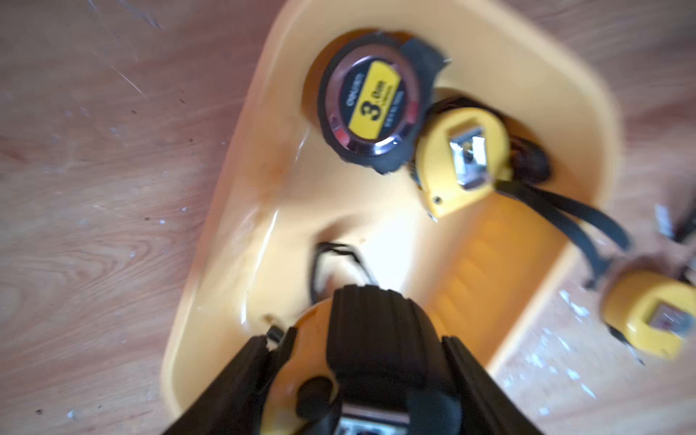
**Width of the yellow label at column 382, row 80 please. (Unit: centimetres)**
1.6 centimetres

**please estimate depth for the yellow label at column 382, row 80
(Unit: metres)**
0.121 metres

